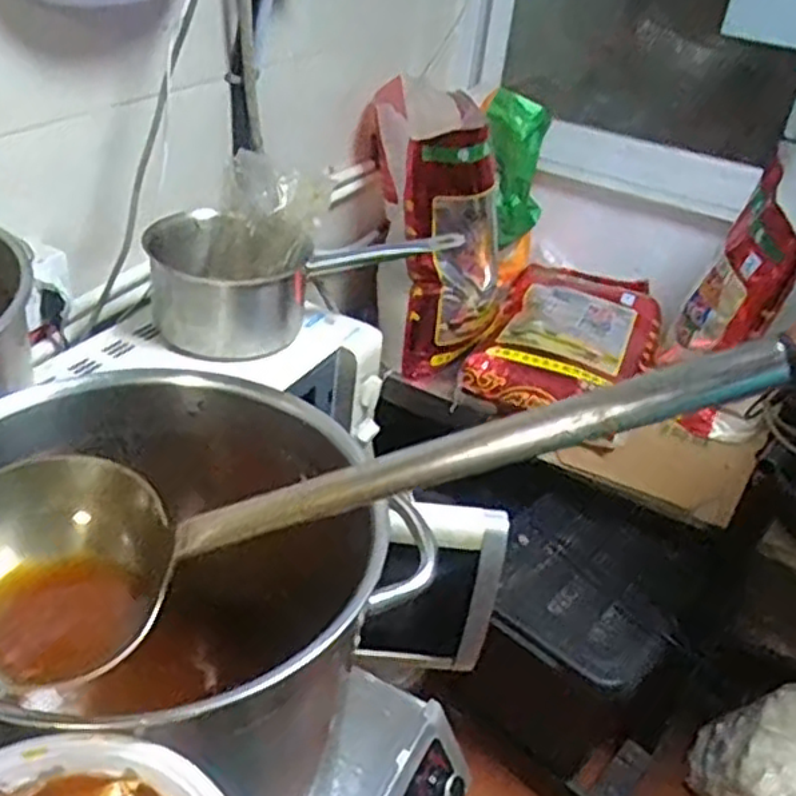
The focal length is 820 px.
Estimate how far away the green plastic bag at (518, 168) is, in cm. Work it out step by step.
Endpoints: (503, 86), (517, 240)
Actual span ≈ 32.0 cm
Span in the image = √((517 - 503)² + (240 - 86)²) = 155 px
Depth = focal length × actual span / span in the image = 820 × 32.0 / 155 = 169.3 cm
